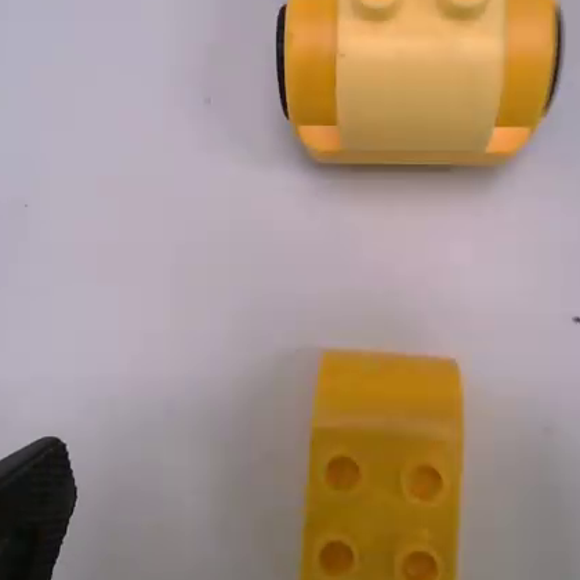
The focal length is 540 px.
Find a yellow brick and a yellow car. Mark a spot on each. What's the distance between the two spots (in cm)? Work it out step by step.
Yellow brick: pixel (385, 478), depth: about 10.6 cm
Yellow car: pixel (417, 78), depth: about 10.5 cm
Gap in the image plane: about 7.9 cm
Depth gap = 10.6 - 10.5 = 0.1 cm
Straight-line distance = sqrt(gap in the image plane^2 + depth gap^2) = sqrt(7.9^2 + 0.1^2) = 7.9 cm
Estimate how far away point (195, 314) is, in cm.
13.7
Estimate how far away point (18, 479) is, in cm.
7.9
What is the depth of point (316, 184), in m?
0.138
